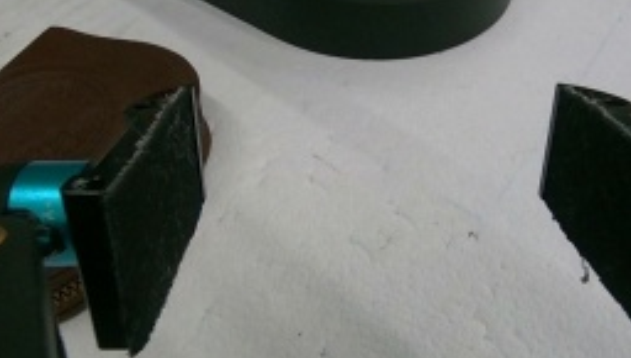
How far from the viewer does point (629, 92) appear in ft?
0.72

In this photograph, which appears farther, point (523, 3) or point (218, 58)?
point (523, 3)

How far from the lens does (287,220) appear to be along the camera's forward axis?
0.18 metres

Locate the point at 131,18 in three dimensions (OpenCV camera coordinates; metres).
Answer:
(-0.091, -0.080, 0.264)

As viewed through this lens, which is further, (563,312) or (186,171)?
(563,312)

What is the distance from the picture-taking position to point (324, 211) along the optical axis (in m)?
0.19

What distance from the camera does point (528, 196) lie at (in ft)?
0.62

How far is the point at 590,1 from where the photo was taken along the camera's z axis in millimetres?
261

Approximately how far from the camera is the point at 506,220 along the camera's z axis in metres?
0.18

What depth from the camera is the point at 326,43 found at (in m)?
0.23

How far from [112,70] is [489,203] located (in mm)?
143

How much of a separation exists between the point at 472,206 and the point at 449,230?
0.01 metres

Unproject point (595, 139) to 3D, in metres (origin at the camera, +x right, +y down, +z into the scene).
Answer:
(0.048, -0.007, 0.091)

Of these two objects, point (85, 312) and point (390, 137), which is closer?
point (85, 312)

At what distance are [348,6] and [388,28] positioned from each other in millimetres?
20

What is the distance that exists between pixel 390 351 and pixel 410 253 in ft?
0.11

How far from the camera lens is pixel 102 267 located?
7.6cm

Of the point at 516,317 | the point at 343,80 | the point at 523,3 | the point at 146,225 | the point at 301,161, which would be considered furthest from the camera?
the point at 523,3

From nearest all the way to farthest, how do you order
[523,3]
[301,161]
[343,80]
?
[301,161] < [343,80] < [523,3]

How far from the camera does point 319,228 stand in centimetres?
18.3

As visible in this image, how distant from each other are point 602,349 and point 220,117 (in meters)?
0.15

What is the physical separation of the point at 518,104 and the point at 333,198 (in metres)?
0.09

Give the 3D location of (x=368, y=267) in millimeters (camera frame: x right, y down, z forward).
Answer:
(17, 28, 173)
